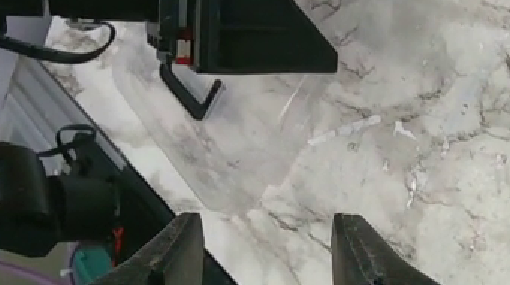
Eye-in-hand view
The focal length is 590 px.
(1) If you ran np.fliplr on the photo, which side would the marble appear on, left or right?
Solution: Left.
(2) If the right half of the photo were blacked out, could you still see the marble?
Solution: No.
